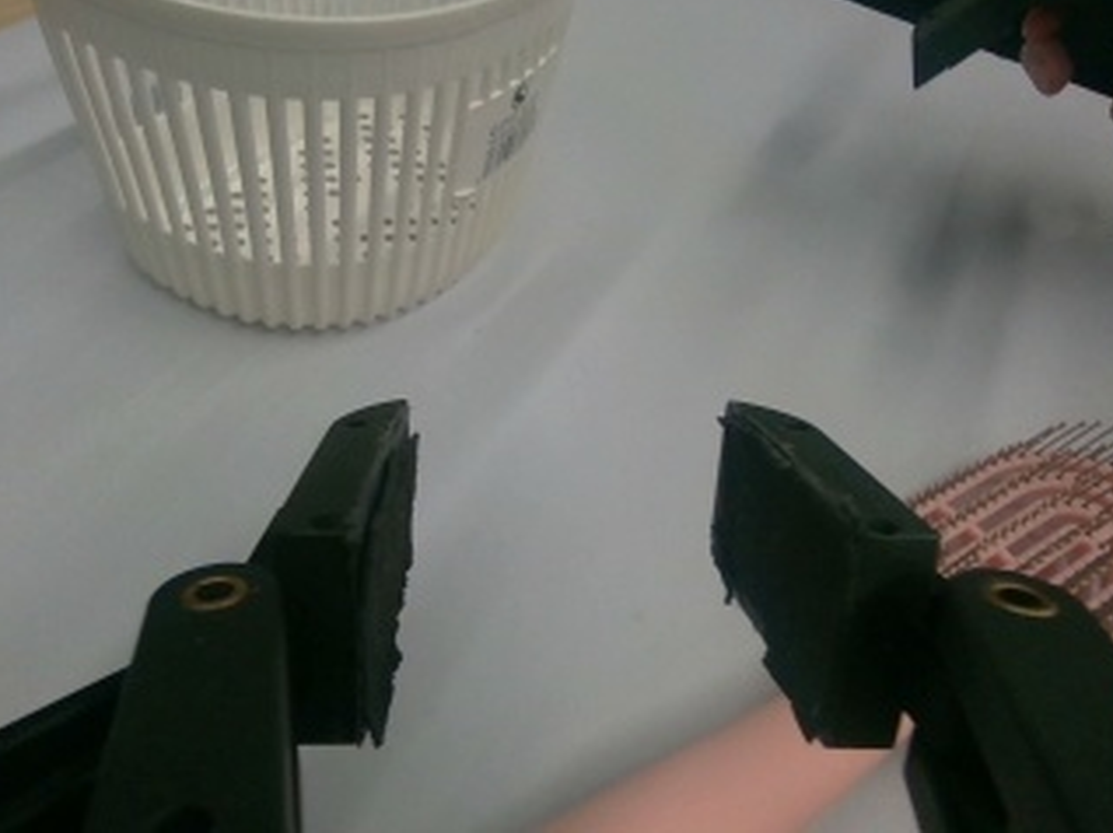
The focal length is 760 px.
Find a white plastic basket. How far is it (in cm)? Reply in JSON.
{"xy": [306, 124], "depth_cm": 17.4}
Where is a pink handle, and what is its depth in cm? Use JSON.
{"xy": [750, 782], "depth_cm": 15.4}
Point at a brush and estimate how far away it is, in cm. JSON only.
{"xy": [1097, 509], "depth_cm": 22.6}
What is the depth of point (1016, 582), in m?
0.067
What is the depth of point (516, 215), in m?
0.294
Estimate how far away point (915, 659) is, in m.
0.071
